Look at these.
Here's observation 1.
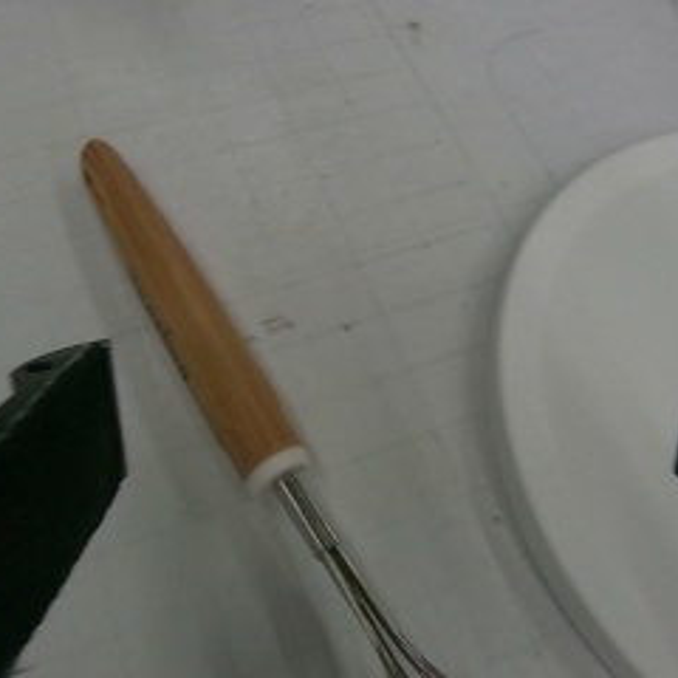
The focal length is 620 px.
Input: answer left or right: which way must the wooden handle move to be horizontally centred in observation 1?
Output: right
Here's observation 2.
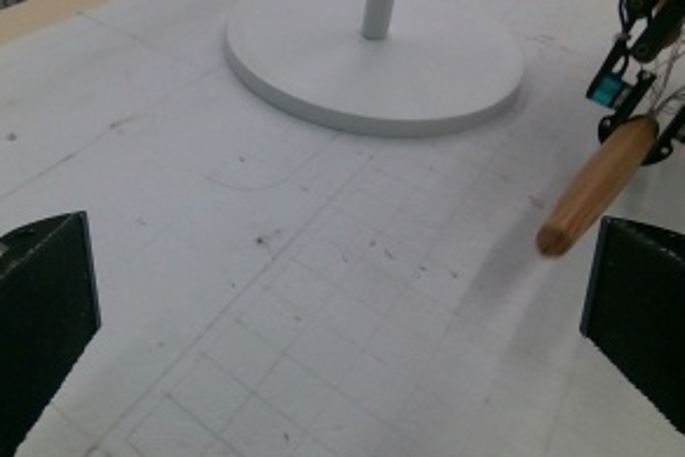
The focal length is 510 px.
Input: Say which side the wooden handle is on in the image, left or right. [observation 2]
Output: right
